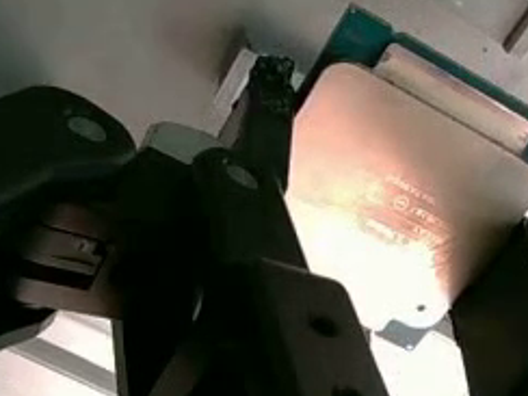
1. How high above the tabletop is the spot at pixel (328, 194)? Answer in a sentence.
Measured up from the tabletop, the spot at pixel (328, 194) is at 8.2 centimetres.
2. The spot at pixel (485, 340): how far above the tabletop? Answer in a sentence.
Relative to the tabletop, the height of the spot at pixel (485, 340) is 9.4 centimetres.
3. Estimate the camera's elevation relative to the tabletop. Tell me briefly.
The lens's height over the tabletop is 20.4 centimetres.
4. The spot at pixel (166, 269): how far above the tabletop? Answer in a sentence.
Measured up from the tabletop, the spot at pixel (166, 269) is at 11.7 centimetres.
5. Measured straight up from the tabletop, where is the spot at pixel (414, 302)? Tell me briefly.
The spot at pixel (414, 302) is 8.2 centimetres above the tabletop.
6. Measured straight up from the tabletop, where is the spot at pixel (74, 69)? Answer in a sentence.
Measured up from the tabletop, the spot at pixel (74, 69) is at 0.0 centimetres.
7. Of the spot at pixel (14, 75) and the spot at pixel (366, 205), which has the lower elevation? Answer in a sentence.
Of the spot at pixel (14, 75) and the spot at pixel (366, 205), the spot at pixel (14, 75) is lower.
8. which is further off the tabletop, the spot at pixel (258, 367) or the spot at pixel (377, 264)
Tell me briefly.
The one that's higher is the spot at pixel (258, 367).
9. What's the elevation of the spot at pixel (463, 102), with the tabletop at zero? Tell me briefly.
The spot at pixel (463, 102) is 7.8 centimetres above the tabletop.
